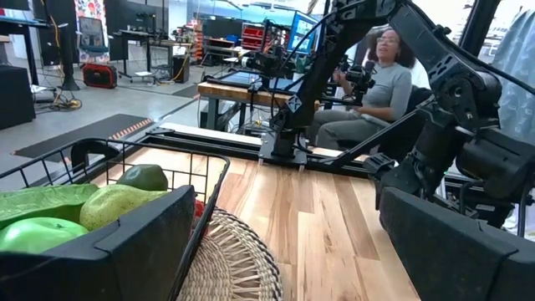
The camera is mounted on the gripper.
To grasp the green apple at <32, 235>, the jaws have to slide left.
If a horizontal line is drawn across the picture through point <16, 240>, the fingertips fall above it.
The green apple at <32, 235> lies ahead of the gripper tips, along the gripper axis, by 8 cm.
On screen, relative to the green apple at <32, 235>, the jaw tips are higher.
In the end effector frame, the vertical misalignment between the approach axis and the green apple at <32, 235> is 8 cm down.
